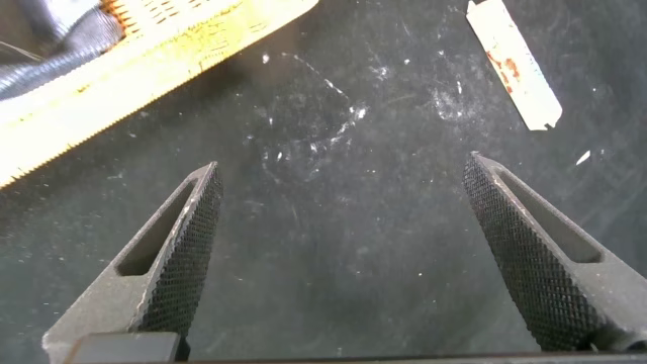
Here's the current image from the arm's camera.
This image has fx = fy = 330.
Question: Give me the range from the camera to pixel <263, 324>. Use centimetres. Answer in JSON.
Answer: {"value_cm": 24.0}

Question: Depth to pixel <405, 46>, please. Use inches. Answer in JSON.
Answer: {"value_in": 11.6}

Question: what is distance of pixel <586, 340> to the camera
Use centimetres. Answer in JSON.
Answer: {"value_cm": 6.8}

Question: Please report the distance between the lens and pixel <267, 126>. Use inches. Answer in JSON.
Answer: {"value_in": 10.2}

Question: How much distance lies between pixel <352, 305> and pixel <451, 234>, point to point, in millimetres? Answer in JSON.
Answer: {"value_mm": 105}

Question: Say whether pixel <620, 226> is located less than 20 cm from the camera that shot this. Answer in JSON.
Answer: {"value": false}

